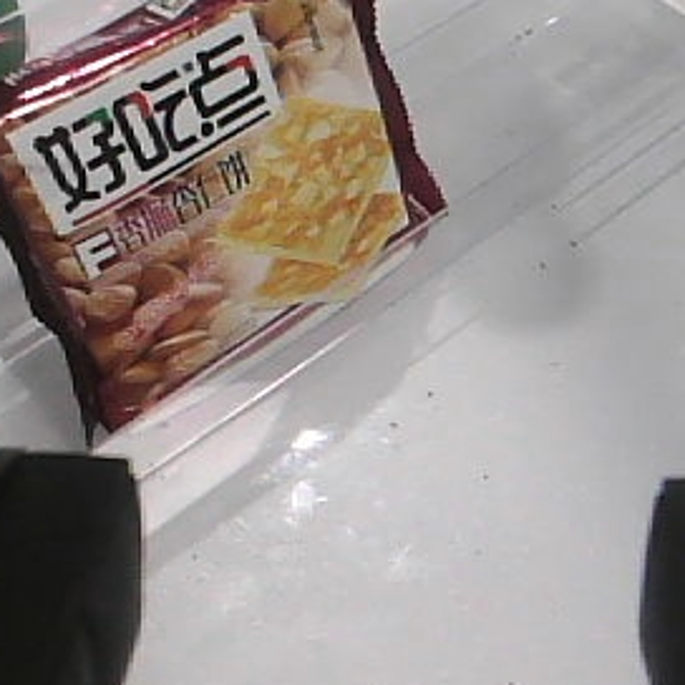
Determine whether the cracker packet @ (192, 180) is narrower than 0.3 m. yes
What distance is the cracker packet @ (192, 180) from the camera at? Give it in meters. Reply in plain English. The cracker packet @ (192, 180) sits about 0.368 m away.
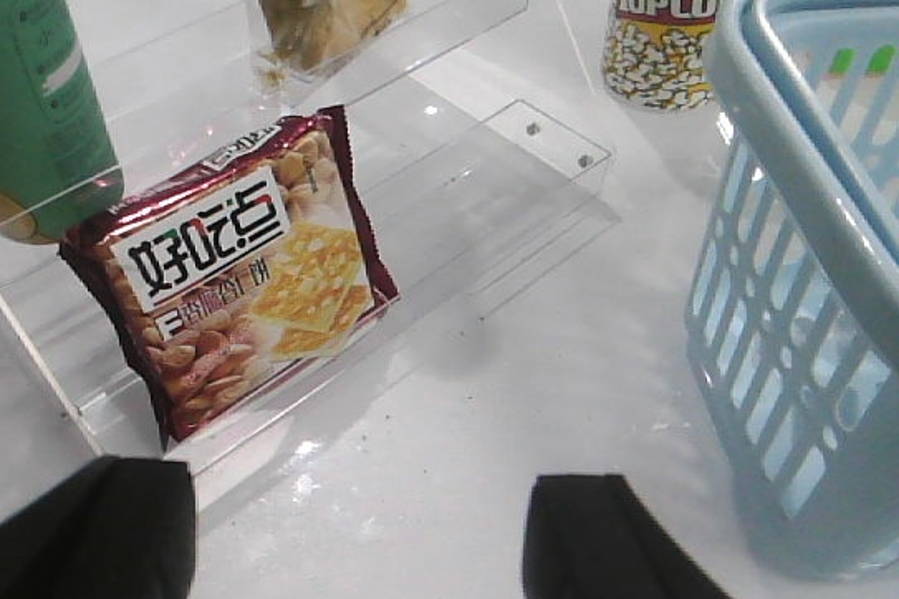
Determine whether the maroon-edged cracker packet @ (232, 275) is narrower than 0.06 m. no
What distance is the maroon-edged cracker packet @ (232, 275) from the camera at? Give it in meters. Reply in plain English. The maroon-edged cracker packet @ (232, 275) sits about 0.369 m away.
